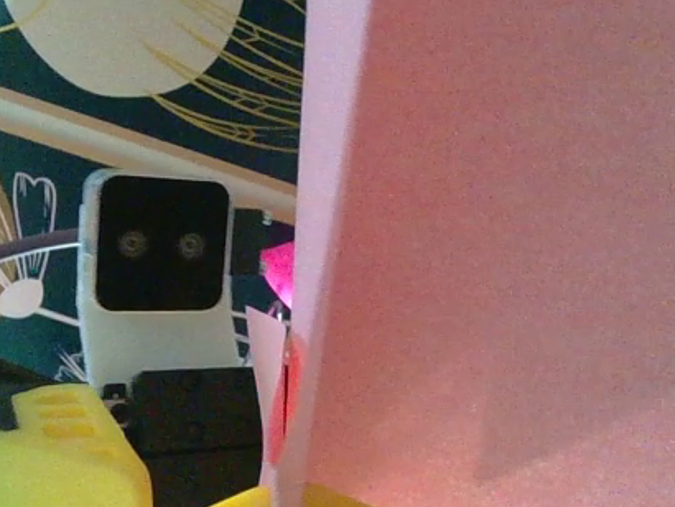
Which is nearer to the camera, would you say: the spot at pixel column 216, row 153 or the spot at pixel column 195, row 455?
Closer: the spot at pixel column 195, row 455
What's the z-distance of the spot at pixel column 109, row 430 from the camera? Report lengths in centimetres. Round it.
13 centimetres from the camera.
Please estimate how far the spot at pixel column 109, row 430 lies from the spot at pixel column 122, row 390. Report lengths in centimetres. Round it.
Around 7 centimetres, point to point.
How much distance lies between the spot at pixel column 216, row 153 and the spot at pixel column 229, row 466, point to point? Report lengths in centimetres. Round it.
Estimated: 53 centimetres.
Tell me the distance between the camera and the spot at pixel column 229, row 466. Report lengths in centimetres. Round it.
Roughly 20 centimetres from the viewpoint.
Can you tell how far the spot at pixel column 162, row 316 is from the camera? Report lengths in centimetres. Round it.
It's 21 centimetres away.
